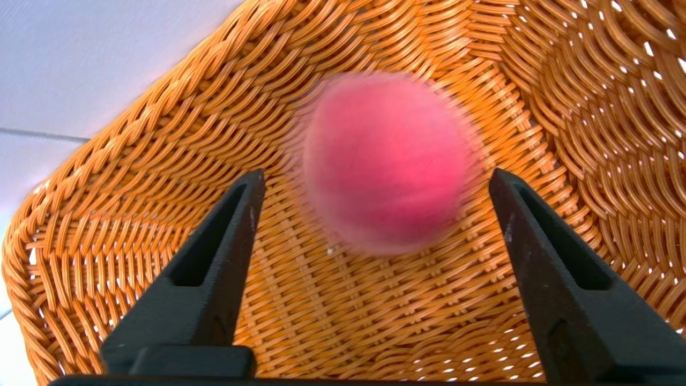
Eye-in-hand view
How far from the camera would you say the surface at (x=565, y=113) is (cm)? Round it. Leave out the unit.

15

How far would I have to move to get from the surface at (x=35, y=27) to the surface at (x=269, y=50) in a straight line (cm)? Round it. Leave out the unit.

8

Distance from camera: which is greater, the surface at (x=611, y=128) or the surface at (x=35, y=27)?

surface at (x=611, y=128)

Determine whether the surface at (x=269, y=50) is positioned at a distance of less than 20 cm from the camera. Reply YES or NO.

YES

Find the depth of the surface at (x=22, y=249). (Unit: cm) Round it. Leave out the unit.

18

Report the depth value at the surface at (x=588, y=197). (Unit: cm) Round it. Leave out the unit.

16

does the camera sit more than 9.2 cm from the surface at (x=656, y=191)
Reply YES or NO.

YES

